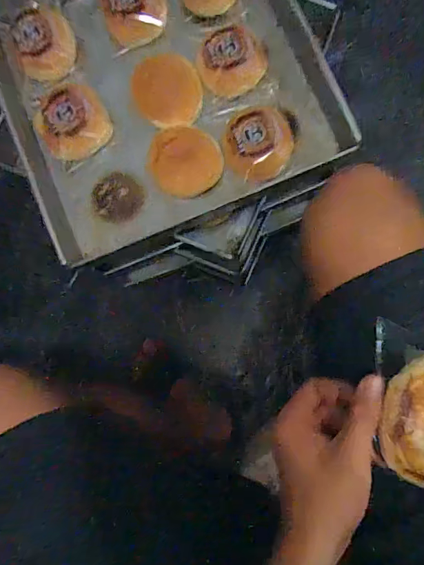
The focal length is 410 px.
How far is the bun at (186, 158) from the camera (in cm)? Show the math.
Endpoints: (147, 162), (224, 162)
True span ~ 10.5 cm
Apparent span = 224 - 147 = 77 px
Depth = focal length * true span / apparent span = 410 * 10.5 / 77 = 55.9 cm
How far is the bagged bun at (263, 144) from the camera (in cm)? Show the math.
Endpoints: (258, 106), (258, 182)
True span ~ 10.3 cm
Apparent span = 182 - 106 = 76 px
Depth = focal length * true span / apparent span = 410 * 10.3 / 76 = 55.6 cm
